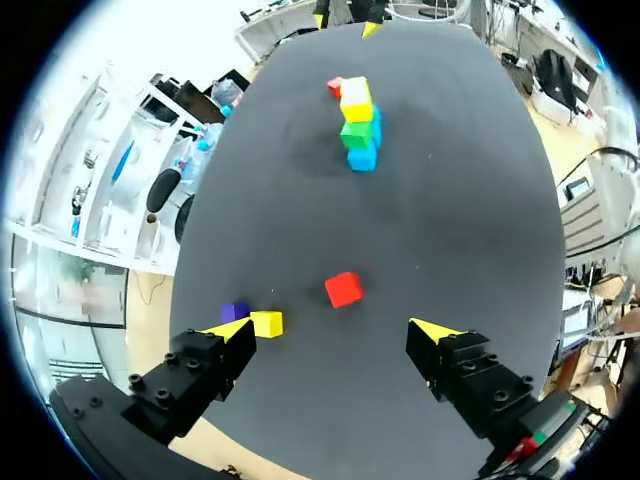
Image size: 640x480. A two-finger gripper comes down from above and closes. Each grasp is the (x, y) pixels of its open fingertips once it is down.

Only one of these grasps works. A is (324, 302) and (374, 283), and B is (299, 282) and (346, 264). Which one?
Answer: A

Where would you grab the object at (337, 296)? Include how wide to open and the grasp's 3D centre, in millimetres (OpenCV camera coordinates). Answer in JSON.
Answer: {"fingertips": [[327, 298], [368, 281]], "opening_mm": 53, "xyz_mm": [20, 52, 236]}

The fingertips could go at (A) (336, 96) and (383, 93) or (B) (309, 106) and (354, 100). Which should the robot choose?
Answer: A

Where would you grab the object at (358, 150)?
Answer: [[339, 116], [382, 114]]

